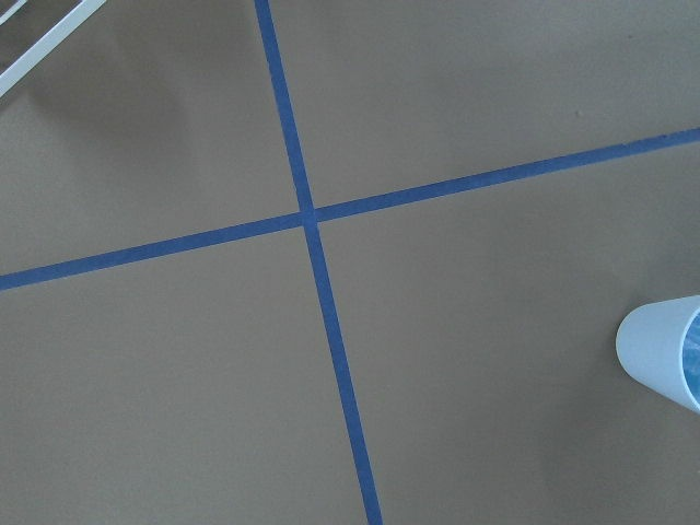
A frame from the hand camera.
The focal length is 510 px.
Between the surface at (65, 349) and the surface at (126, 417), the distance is six centimetres.
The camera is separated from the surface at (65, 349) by thirty-five centimetres.
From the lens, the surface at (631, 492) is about thirty-six centimetres away.
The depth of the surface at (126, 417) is thirty-five centimetres.
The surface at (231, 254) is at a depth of thirty-five centimetres.
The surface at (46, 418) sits thirty-five centimetres from the camera.
